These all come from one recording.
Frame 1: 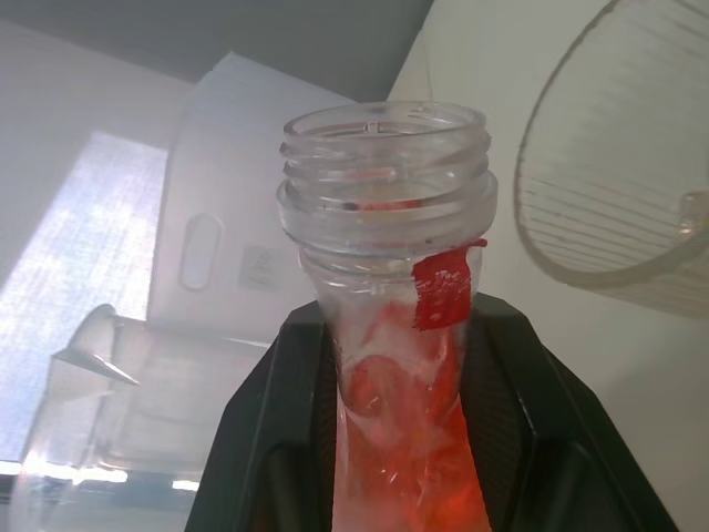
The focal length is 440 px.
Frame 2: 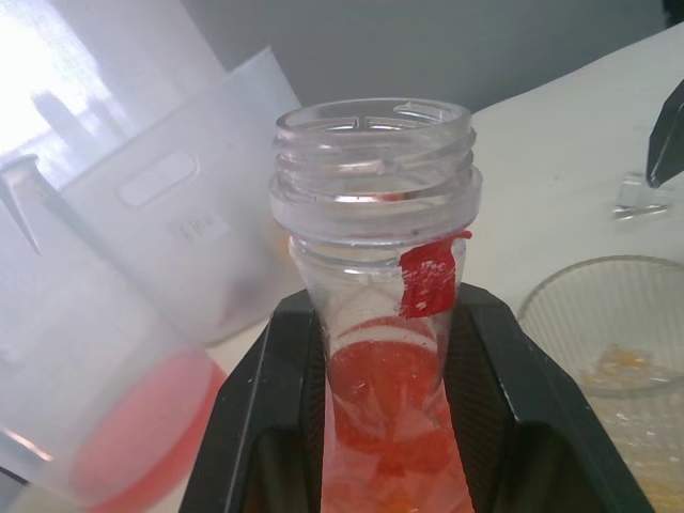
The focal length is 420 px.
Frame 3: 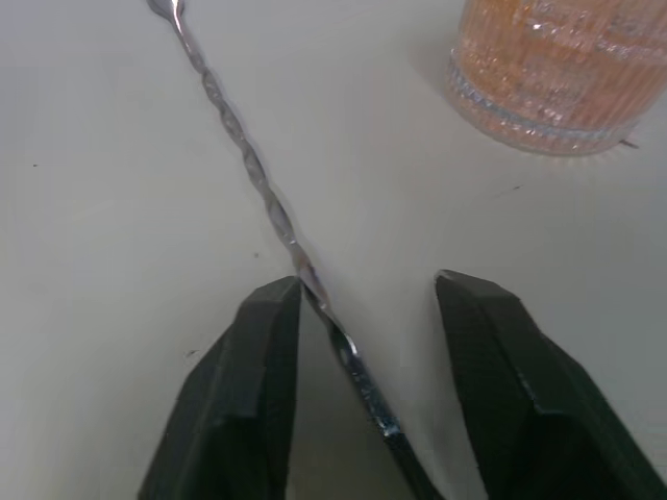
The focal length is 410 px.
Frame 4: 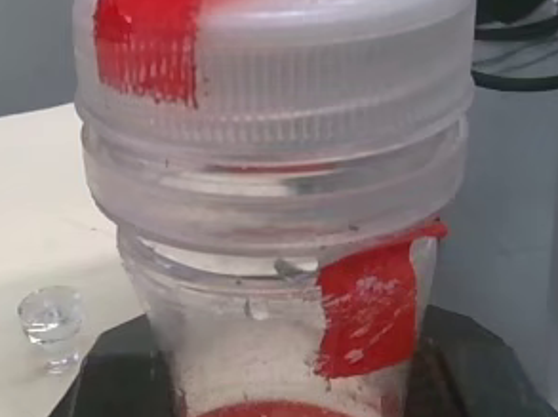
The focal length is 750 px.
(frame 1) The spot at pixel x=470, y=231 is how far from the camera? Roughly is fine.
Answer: The spot at pixel x=470, y=231 appears at a camera distance of 70 mm.
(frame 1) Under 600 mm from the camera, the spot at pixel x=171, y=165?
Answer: Yes
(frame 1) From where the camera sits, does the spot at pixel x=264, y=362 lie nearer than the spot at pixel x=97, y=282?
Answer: Yes
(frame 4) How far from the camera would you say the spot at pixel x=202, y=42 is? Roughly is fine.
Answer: The distance between the lens and the spot at pixel x=202, y=42 is 59 mm.
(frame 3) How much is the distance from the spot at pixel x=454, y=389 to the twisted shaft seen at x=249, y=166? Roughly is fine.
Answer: In the real scene, the spot at pixel x=454, y=389 and the twisted shaft seen at x=249, y=166 are separated by 84 mm, point to point.
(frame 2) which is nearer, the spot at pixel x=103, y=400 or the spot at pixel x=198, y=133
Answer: Of the spot at pixel x=198, y=133 and the spot at pixel x=103, y=400, the one nearer the lens is the spot at pixel x=103, y=400.
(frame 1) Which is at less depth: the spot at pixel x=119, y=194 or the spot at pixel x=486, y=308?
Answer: From the camera's viewpoint, the closer of the spot at pixel x=119, y=194 and the spot at pixel x=486, y=308 is the spot at pixel x=486, y=308.
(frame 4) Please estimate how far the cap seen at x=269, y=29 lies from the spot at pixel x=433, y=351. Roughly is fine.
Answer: In the real scene, the cap seen at x=269, y=29 and the spot at pixel x=433, y=351 are separated by 36 mm, point to point.
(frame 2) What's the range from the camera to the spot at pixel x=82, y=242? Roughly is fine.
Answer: Seen from the camera, the spot at pixel x=82, y=242 lies at a depth of 312 mm.
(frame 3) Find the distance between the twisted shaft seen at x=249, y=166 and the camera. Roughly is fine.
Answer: The scene depth at the twisted shaft seen at x=249, y=166 is 125 mm.
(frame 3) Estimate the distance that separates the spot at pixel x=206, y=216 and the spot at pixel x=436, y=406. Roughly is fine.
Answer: Measured point to point, the spot at pixel x=206, y=216 and the spot at pixel x=436, y=406 are 77 mm apart.
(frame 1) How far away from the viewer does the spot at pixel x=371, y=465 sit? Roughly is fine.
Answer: The spot at pixel x=371, y=465 has a depth from the camera of 87 mm.
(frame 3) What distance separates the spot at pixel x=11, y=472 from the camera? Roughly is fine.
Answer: In camera coordinates, the spot at pixel x=11, y=472 has a depth of 81 mm.
